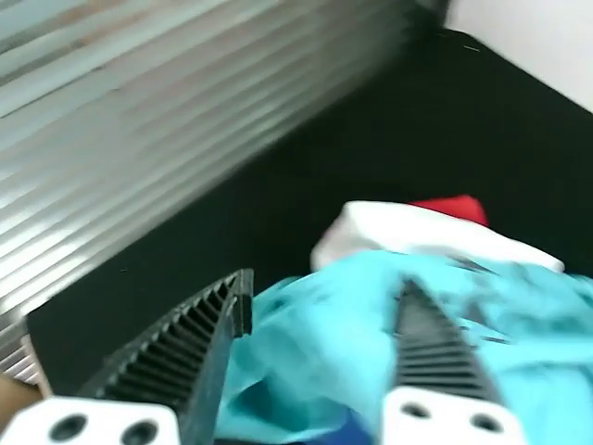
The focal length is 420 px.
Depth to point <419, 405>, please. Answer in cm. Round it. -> About 8 cm
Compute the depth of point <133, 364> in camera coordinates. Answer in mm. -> About 86 mm
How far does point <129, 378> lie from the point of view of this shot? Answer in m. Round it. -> About 0.08 m
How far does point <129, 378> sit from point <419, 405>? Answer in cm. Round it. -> About 6 cm
